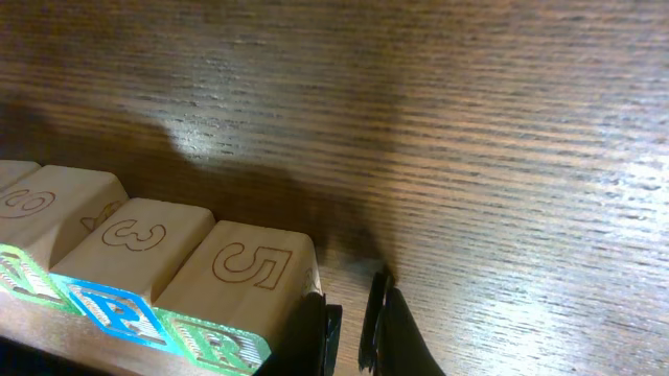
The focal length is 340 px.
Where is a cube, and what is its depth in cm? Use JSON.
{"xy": [117, 271], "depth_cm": 8.0}
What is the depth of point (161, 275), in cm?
8.0
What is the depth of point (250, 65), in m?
0.067
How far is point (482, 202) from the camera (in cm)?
7.2
